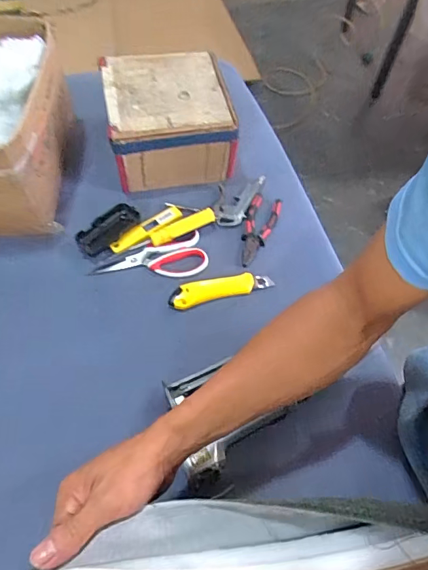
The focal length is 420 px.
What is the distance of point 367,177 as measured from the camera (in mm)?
1843

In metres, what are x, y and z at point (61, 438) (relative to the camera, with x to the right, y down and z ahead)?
(-0.210, 0.211, 0.598)

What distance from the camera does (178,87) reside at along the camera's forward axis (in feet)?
2.345

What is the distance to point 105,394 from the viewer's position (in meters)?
0.621

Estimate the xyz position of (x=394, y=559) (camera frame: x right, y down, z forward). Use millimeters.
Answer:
(138, 208, 335)

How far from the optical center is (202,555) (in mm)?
350

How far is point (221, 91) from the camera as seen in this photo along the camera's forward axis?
725 mm

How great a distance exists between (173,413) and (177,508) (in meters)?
0.074

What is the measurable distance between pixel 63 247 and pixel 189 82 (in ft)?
1.175

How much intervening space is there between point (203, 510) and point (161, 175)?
54.7 cm

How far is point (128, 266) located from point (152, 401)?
0.696ft

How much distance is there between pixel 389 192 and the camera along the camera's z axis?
1.797m

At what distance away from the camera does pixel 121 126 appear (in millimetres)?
657

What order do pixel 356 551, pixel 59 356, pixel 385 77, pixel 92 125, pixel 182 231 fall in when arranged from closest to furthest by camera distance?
pixel 356 551 < pixel 59 356 < pixel 182 231 < pixel 92 125 < pixel 385 77

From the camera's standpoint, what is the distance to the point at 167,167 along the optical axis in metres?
0.727

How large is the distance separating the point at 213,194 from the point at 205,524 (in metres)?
0.538

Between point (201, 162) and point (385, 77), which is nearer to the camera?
point (201, 162)

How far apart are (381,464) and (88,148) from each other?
72.0 cm

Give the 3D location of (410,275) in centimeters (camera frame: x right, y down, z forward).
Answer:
(14.7, -0.8, 31.7)

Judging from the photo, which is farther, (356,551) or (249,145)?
(249,145)

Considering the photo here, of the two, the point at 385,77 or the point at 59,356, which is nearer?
the point at 59,356

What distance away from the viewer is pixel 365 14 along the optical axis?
209.0cm

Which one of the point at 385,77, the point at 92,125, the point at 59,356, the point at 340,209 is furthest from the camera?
the point at 385,77
